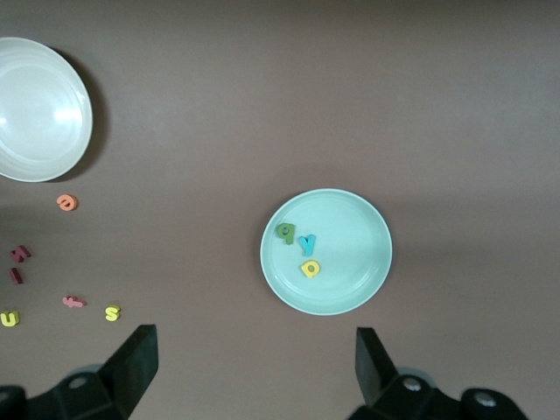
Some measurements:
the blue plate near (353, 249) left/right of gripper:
right
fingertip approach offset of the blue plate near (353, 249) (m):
0.363
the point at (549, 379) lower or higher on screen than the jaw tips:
lower
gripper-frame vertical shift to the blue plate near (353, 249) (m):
down 0.043
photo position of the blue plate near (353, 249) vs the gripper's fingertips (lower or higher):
higher
